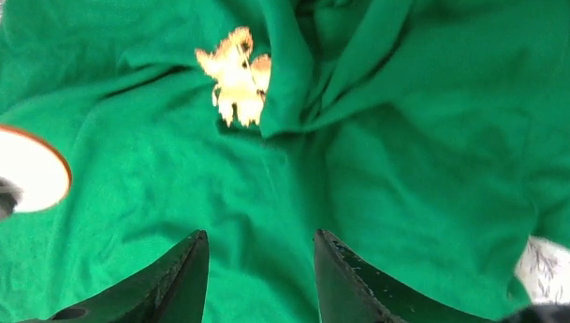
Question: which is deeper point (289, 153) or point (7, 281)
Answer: Point (7, 281).

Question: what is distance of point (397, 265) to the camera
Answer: 197 mm.

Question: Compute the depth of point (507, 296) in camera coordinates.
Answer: 177 mm.

